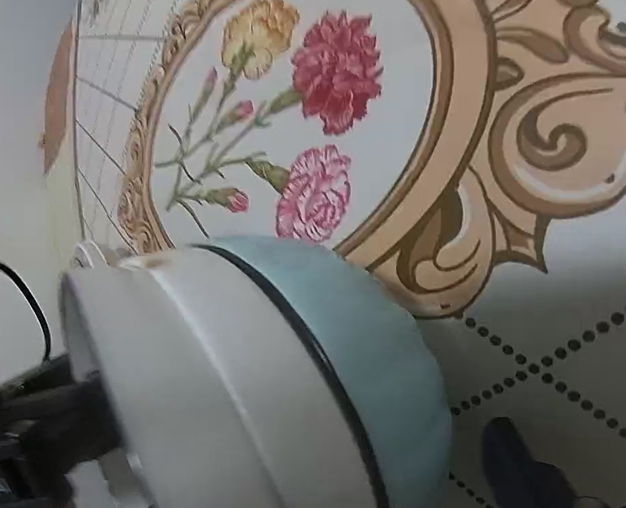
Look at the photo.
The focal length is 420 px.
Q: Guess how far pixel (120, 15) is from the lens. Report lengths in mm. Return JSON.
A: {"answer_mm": 321}
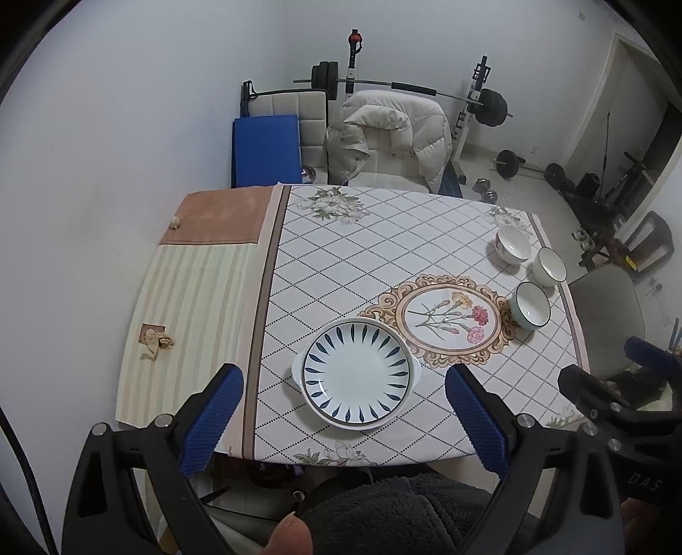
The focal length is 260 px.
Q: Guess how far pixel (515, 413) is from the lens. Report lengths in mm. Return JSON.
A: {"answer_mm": 415}
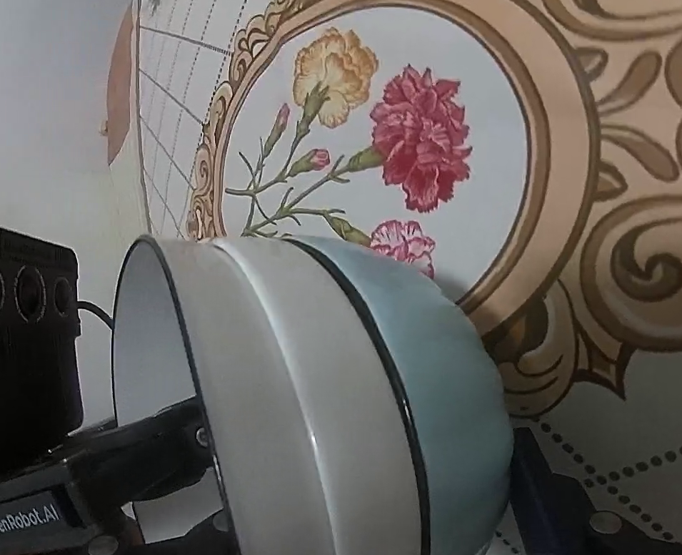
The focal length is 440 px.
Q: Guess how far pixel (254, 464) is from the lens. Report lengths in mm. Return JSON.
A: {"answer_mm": 62}
